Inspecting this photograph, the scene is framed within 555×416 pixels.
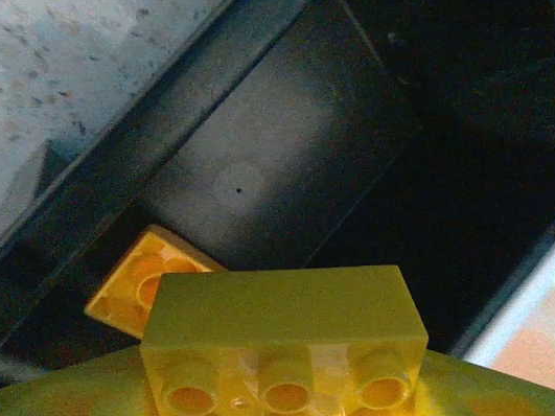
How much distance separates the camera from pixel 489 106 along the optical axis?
142 millimetres

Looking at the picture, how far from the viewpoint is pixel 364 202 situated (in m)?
0.18

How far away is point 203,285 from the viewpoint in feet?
0.27

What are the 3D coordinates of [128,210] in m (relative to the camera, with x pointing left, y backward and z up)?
(0.052, -0.140, -0.001)

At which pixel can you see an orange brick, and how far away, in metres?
(142, 283), 0.128 metres

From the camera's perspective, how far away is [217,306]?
0.08 meters

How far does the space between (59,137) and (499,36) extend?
13.5 centimetres

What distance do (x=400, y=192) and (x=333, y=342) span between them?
115 millimetres

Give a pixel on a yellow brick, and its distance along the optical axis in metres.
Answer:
(283, 372), 0.070 metres

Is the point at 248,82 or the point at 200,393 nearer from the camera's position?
the point at 200,393

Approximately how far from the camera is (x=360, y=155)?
6.95 inches

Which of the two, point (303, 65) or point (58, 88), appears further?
point (303, 65)

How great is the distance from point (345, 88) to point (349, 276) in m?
0.10

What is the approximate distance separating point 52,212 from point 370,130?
13.7 cm

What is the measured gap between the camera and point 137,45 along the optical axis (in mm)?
129

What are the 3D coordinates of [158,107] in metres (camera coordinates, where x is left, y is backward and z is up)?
(0.020, -0.067, 0.017)

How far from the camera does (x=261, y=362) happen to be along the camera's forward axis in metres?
0.07

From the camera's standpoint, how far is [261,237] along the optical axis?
0.17m
